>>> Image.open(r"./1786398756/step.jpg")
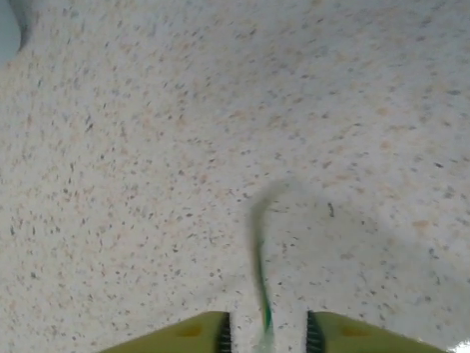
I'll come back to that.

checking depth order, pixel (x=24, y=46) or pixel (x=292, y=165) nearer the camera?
Pixel (x=292, y=165).
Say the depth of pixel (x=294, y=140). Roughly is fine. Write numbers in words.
Two hundred eight millimetres.
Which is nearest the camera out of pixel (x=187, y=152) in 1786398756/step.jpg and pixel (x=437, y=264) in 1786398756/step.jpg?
Pixel (x=437, y=264) in 1786398756/step.jpg.
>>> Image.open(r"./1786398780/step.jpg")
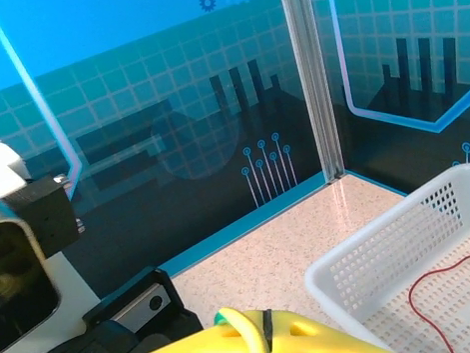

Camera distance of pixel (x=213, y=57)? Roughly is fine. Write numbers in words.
Seven hundred forty-two millimetres.
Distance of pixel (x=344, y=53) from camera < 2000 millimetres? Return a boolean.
True
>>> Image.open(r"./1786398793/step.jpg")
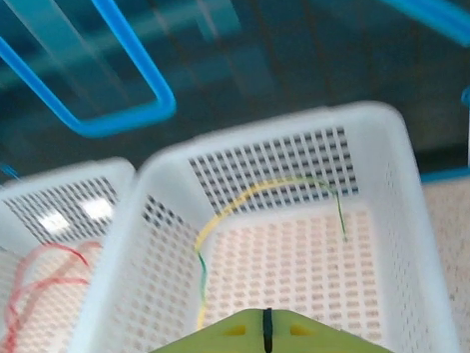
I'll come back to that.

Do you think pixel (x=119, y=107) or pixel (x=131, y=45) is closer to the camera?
Pixel (x=131, y=45).
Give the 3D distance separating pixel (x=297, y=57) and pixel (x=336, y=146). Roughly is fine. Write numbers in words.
Ninety-four millimetres.
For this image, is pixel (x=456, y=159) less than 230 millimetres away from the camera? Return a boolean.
False
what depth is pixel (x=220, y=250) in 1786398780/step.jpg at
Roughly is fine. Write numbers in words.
Seven hundred seventy millimetres.
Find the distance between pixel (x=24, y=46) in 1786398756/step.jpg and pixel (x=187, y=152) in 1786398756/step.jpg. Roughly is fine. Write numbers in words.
One hundred twenty-nine millimetres.
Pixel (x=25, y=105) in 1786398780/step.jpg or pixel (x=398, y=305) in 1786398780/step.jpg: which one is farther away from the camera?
Pixel (x=25, y=105) in 1786398780/step.jpg.
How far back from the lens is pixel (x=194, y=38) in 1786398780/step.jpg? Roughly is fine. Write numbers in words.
Seven hundred eighteen millimetres.
